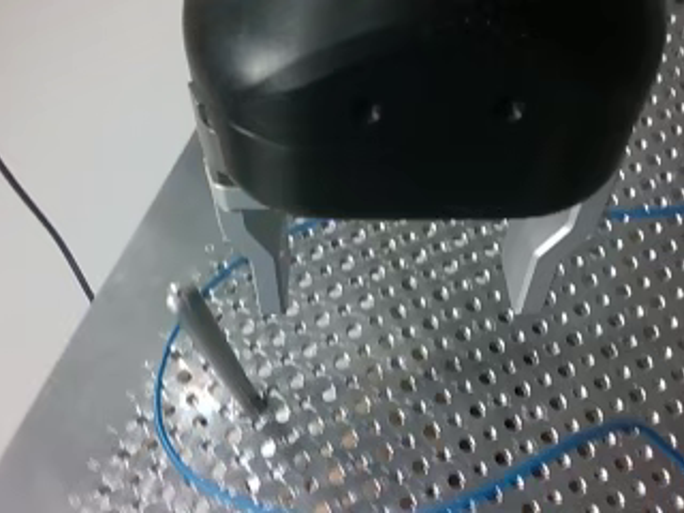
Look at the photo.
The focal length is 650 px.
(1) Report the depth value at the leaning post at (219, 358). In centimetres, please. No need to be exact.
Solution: roughly 28 cm
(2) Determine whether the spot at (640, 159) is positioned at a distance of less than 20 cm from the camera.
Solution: no
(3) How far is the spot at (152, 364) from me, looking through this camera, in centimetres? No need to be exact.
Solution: roughly 37 cm
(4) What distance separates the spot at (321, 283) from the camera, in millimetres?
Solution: roughly 391 mm
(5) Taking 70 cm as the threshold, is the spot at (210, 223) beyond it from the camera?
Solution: no
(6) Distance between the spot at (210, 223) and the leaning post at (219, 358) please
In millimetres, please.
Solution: roughly 147 mm
